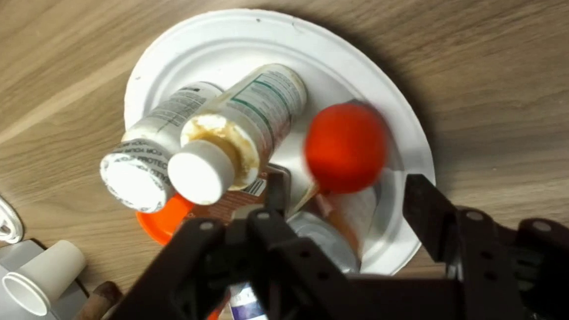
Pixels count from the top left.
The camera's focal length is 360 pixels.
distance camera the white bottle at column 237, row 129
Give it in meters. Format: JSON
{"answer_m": 0.157}

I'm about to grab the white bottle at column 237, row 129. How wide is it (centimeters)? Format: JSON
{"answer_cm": 3.8}

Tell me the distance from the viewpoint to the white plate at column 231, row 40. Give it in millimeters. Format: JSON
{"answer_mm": 202}

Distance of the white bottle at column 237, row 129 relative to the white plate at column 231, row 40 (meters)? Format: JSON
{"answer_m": 0.069}

